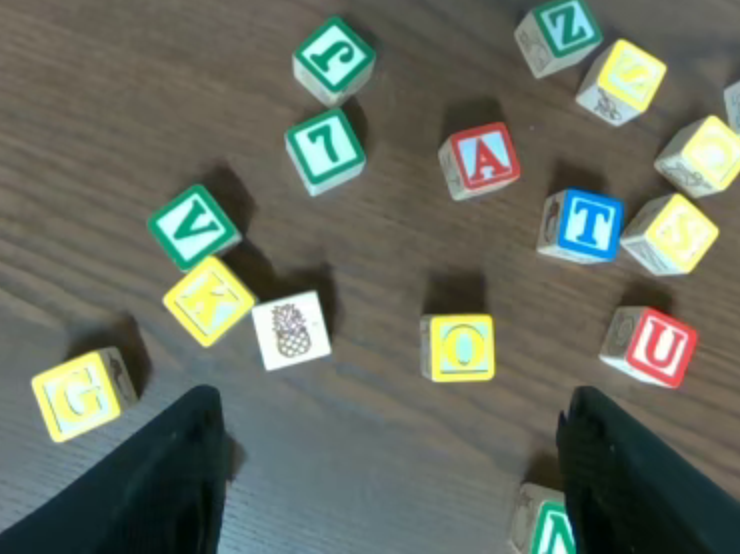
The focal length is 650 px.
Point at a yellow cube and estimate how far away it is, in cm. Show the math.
Location: (627, 73)
Edges: (600, 117), (642, 51)
Span in the image = sqrt((642 - 600)**2 + (117 - 51)**2) = 78 px
Actual span ~ 4.0 cm
Depth = focal length * actual span / span in the image = 650 * 4.0 / 78 = 33.3 cm
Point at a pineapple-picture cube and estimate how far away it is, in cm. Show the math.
Location: (293, 335)
Edges: (282, 298), (299, 362)
Span in the image = sqrt((299 - 282)**2 + (362 - 298)**2) = 66 px
Actual span ~ 3.0 cm
Depth = focal length * actual span / span in the image = 650 * 3.0 / 66 = 29.5 cm
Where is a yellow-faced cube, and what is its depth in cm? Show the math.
Location: (209, 303)
Edges: (182, 325), (235, 276)
Span in the image = sqrt((235 - 182)**2 + (325 - 276)**2) = 72 px
Actual span ~ 3.1 cm
Depth = focal length * actual span / span in the image = 650 * 3.1 / 72 = 28.0 cm
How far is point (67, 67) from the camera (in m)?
0.33
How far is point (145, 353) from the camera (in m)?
0.31
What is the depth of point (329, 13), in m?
0.35
